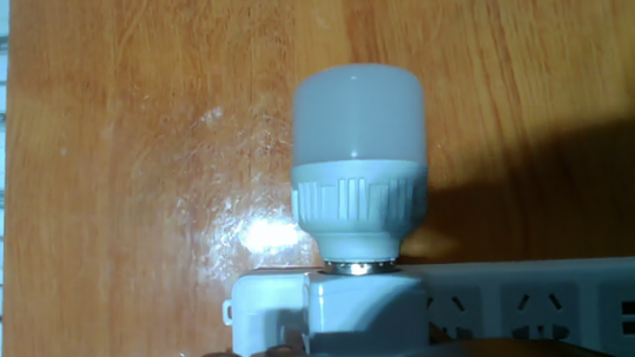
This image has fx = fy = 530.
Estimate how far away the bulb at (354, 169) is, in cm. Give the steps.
Physical span ≈ 5.0 cm
Edges: (292, 169), (427, 169)
Span in pixels = 427 - 292 = 135 px
Distance = focal length · physical span / span in pixels = 530 · 5.0 / 135 = 19.6 cm
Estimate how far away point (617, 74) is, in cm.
27.0
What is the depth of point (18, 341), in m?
0.301
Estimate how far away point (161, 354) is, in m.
0.291
